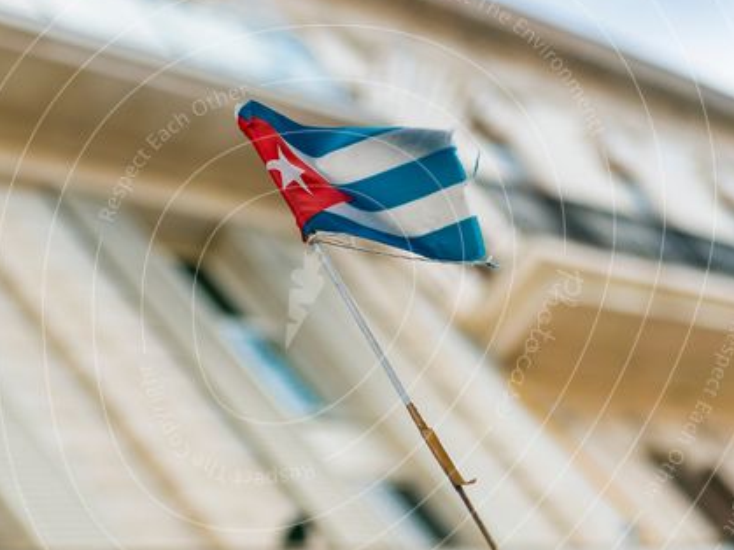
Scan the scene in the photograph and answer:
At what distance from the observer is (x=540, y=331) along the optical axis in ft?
56.7

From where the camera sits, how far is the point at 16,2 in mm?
13916

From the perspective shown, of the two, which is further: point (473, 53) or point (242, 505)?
point (473, 53)

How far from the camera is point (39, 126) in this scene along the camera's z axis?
14.2 metres

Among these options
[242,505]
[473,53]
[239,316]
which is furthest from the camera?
[473,53]

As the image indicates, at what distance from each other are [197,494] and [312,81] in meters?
5.67

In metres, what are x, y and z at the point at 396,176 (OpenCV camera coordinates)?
(0.18, -0.61, 9.14)

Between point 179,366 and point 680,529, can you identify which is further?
point 680,529

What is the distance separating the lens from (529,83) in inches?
895

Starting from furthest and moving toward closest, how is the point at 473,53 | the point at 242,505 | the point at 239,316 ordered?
1. the point at 473,53
2. the point at 239,316
3. the point at 242,505

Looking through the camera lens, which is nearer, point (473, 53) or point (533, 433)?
point (533, 433)

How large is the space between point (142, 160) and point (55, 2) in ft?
5.87

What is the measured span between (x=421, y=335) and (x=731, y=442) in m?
5.43

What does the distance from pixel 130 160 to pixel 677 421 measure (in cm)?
835

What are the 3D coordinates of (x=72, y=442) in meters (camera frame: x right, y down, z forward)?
(-2.46, 1.40, 12.19)

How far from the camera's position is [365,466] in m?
14.9

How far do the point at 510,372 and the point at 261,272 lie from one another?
11.4 ft

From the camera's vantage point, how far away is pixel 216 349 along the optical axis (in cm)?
1423

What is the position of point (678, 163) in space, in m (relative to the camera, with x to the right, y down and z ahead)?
(5.06, -1.80, 24.34)

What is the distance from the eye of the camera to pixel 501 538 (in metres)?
15.2

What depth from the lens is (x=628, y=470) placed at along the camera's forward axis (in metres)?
17.8

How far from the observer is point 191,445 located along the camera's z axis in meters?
12.9

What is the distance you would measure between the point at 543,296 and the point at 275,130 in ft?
27.5
